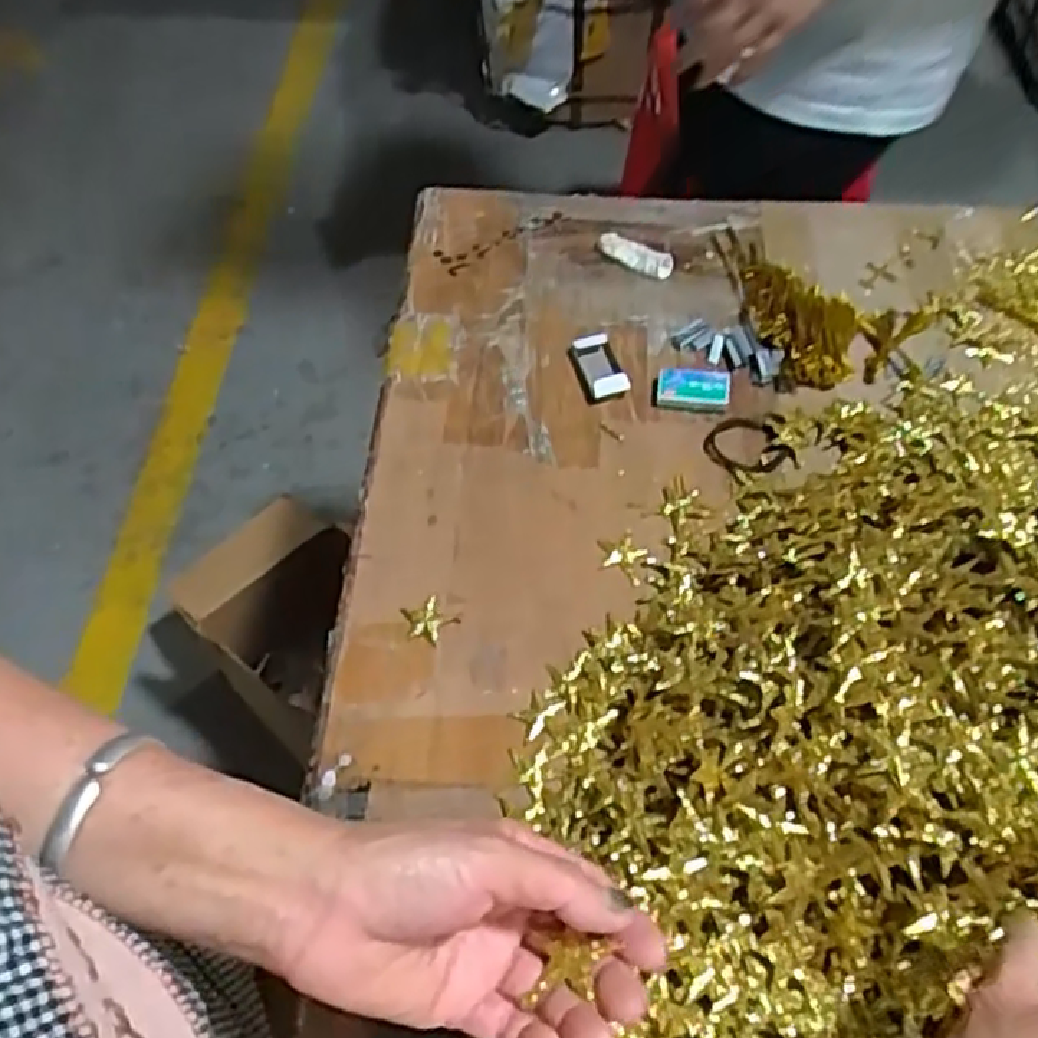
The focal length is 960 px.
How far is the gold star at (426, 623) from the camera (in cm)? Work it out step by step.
Edges: (400, 608), (436, 645)
Real size ≈ 3.3 cm
Size in pixels = √((436 − 400)² + (645 − 608)²) = 52 px
Depth = focal length × real size / size in pixels = 960 × 3.3 / 52 = 60.9 cm
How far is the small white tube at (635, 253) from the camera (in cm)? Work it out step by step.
Edges: (597, 242), (673, 270)
Real size ≈ 6.7 cm
Size in pixels = √((673 − 597)² + (270 − 242)²) = 81 px
Depth = focal length × real size / size in pixels = 960 × 6.7 / 81 = 79.4 cm
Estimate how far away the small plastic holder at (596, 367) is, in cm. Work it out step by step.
Edges: (586, 335), (612, 399)
Real size ≈ 5.1 cm
Size in pixels = √((612 − 586)² + (399 − 335)²) = 69 px
Depth = focal length × real size / size in pixels = 960 × 5.1 / 69 = 71.0 cm
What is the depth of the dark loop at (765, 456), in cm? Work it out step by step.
Edges: (702, 448), (794, 449)
Real size ≈ 6.5 cm
Size in pixels = √((794 − 702)² + (449 − 448)²) = 92 px
Depth = focal length × real size / size in pixels = 960 × 6.5 / 92 = 67.8 cm
